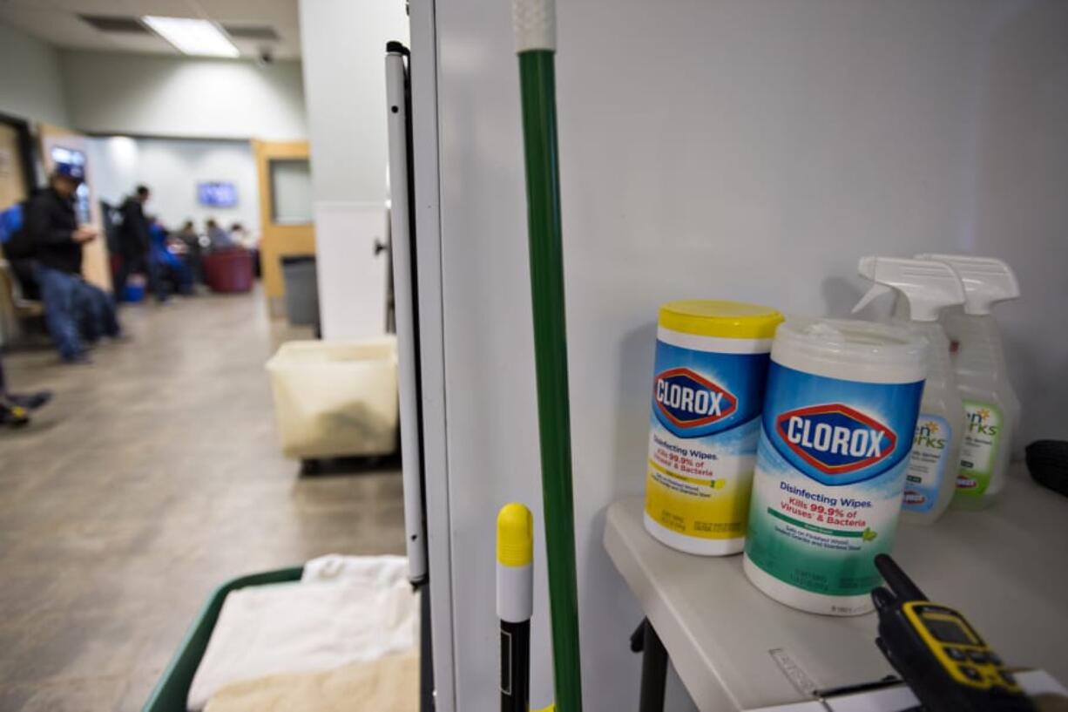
Could you check which is nearer to the camera, the clorox disinfecting wipes canister at (832, 461) or the spray bottle at (936, 387)?
(a) the clorox disinfecting wipes canister
(b) the spray bottle
=> a
Determine the physical width of the clorox disinfecting wipes canister at (832, 461).
(a) 5.9 cm
(b) 12.2 cm
(c) 25.3 cm
(d) 2.8 cm
=> b
need distance the white plastic lid at (850, 349) to the clorox disinfecting wipes canister at (832, 461)
(a) 9.0 cm
(b) 18.1 cm
=> a
What does the clorox disinfecting wipes canister at (832, 461) measure lengthwise?
(a) 114.2 cm
(b) 23.7 cm
(c) 52.0 cm
(d) 10.8 cm
=> b
Estimate depth: the yellow plastic lid at (719, 319).
(a) 62.5 cm
(b) 40.3 cm
=> a
